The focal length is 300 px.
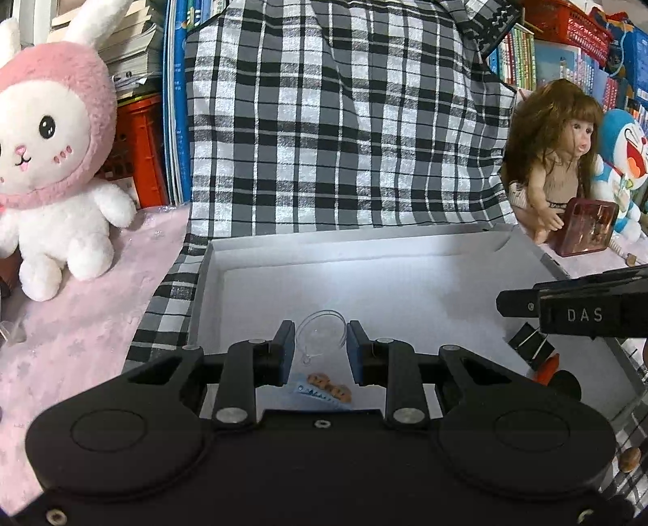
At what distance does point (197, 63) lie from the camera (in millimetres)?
230

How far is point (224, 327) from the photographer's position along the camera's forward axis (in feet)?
0.648

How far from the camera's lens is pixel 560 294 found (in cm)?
11.7

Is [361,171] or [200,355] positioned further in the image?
[361,171]

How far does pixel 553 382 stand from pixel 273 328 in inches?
8.19

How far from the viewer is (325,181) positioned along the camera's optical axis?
1.019 ft

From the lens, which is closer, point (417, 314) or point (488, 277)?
point (417, 314)

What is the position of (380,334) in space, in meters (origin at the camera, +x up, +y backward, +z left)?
(-0.055, -0.200, -0.040)

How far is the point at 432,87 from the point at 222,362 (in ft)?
1.151

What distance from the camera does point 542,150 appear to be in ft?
1.057

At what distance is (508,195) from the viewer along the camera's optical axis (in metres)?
0.376

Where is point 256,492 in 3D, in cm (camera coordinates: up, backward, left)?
(-4.0, -3.8, 1.1)

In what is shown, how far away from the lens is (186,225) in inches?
11.86

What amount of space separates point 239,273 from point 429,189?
9.56 inches

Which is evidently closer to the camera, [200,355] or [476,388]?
[476,388]

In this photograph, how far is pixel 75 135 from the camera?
0.166m

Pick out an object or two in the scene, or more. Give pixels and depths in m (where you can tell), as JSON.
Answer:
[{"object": "black disc", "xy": [567, 382]}, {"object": "small clear plastic ring", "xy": [321, 334]}, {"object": "shallow white box", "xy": [405, 247], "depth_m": 0.263}, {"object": "pink-hooded rabbit plush", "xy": [49, 162]}, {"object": "black binder clip", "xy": [531, 349], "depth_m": 0.176}, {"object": "doll", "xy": [555, 162], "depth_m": 0.319}]

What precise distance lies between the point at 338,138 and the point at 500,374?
0.270 m
